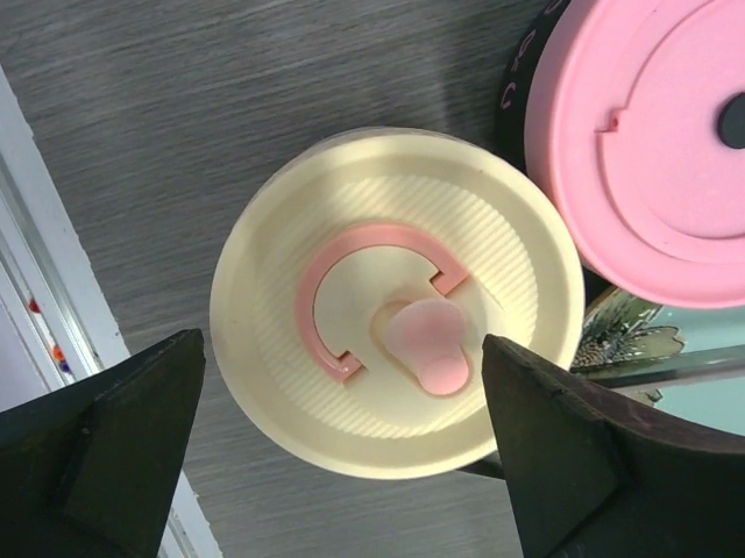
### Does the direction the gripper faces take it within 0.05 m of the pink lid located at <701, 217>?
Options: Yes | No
No

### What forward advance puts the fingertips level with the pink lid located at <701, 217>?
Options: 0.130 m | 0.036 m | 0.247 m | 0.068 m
0.036 m

